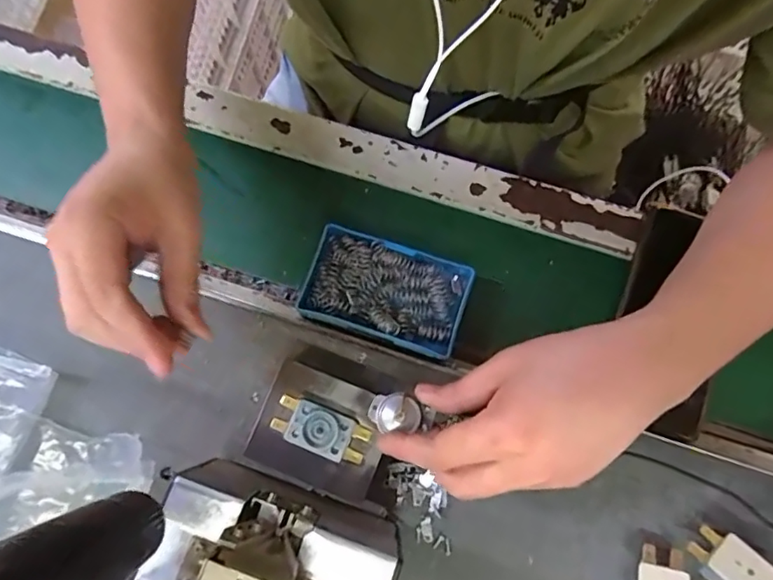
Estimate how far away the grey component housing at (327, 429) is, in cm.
33.7
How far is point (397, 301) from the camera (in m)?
0.387
